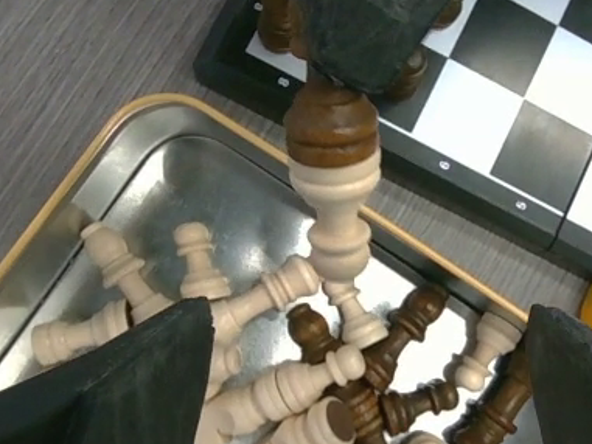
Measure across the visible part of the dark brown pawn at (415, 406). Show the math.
True span: about 2.7 cm
Opposite edges: (384, 415), (457, 395)
Span in pixels = sqrt((457 - 384)^2 + (415 - 395)^2) = 76 px
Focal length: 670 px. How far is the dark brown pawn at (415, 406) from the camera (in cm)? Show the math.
Depth = focal length * true span / span in pixels = 670 * 2.7 / 76 = 23.8 cm
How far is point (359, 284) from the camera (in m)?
0.247
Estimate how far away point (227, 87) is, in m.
0.236
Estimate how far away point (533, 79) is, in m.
0.249
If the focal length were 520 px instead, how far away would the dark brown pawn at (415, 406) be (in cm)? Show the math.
Depth = focal length * true span / span in pixels = 520 * 2.7 / 76 = 18.5 cm
